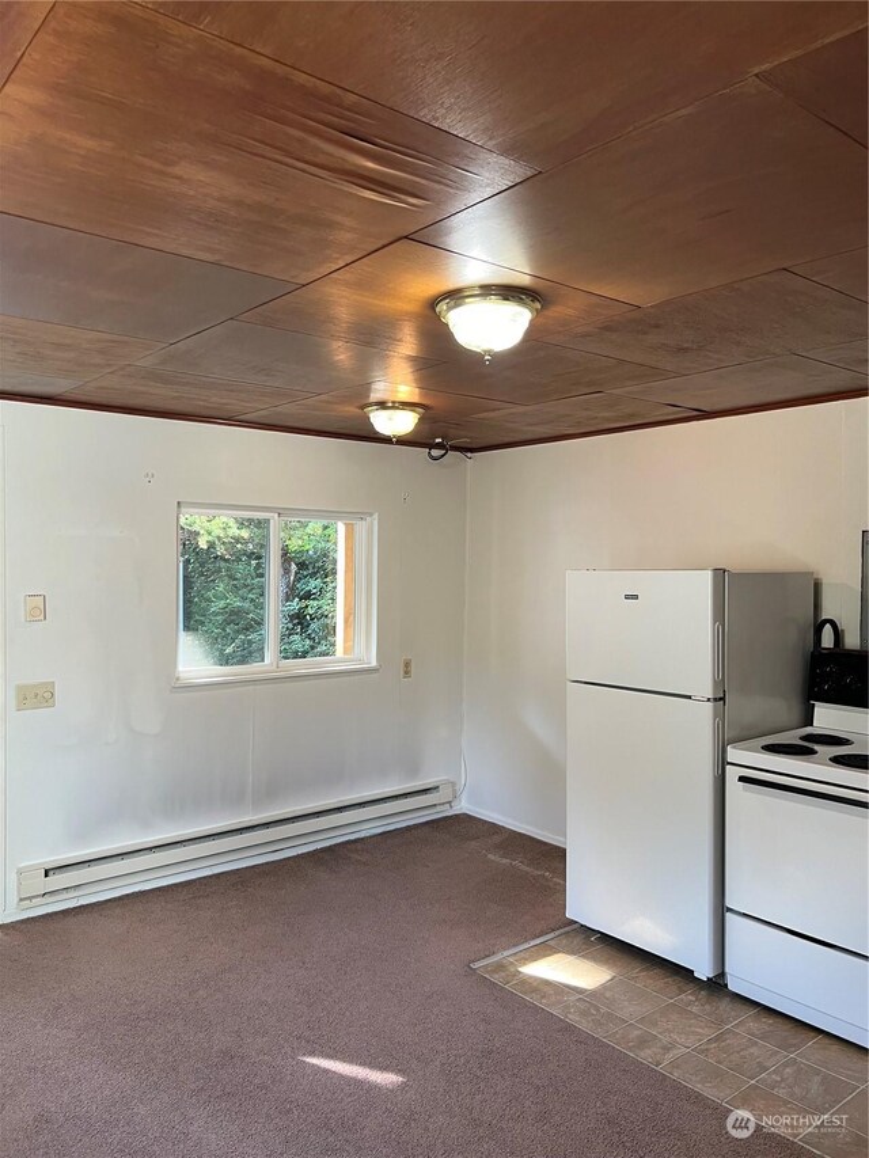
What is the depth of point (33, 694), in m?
3.889
